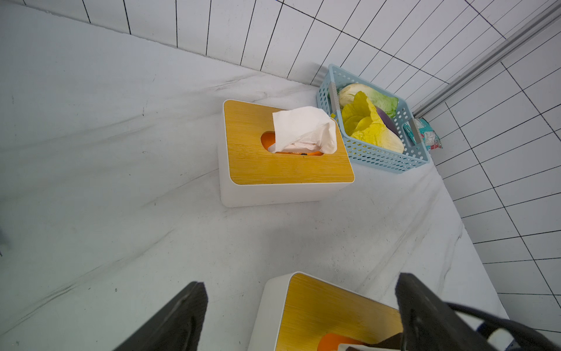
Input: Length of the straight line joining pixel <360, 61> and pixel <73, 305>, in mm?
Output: around 697 mm
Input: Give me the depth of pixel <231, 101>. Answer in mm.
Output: around 284 mm
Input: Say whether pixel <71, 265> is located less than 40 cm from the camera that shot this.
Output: yes
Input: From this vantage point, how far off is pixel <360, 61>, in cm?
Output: around 55.6 cm
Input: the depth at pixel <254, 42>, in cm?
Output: around 45.0 cm
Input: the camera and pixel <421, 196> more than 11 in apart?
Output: yes
